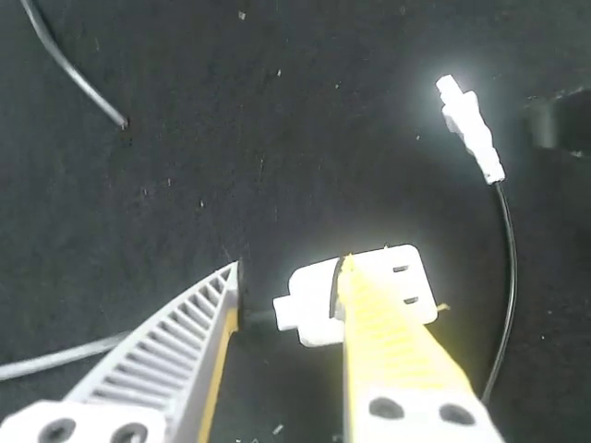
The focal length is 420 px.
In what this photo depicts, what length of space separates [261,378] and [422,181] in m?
0.11

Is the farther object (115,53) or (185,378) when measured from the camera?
(115,53)

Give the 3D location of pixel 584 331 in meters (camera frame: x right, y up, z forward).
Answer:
(0.123, -0.048, 0.172)

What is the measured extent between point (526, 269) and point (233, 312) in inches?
5.33

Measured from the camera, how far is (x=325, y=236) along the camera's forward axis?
7.04 inches

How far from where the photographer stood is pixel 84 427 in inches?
2.65

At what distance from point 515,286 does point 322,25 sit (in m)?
0.16

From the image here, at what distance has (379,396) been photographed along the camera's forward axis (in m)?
0.08

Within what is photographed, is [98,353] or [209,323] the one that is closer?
[209,323]

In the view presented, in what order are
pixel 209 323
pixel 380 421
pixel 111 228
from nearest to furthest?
pixel 380 421 → pixel 209 323 → pixel 111 228

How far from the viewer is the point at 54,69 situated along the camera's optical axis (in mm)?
205

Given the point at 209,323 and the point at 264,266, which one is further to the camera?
the point at 264,266

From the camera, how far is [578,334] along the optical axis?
17.1 cm

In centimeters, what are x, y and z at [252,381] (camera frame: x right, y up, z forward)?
(-1.2, -6.1, 15.5)

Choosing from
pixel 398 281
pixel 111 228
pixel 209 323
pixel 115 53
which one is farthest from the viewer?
pixel 115 53

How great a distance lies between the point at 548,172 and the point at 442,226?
63 mm

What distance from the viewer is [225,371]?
15.6cm

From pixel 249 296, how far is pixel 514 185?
0.13 meters

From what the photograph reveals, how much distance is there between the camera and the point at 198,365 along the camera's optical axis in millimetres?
87

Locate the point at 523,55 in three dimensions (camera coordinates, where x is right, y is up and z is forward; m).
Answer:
(0.129, 0.086, 0.228)

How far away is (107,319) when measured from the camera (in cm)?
16.0

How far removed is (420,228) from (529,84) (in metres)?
0.11

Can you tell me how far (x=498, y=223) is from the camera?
0.618ft
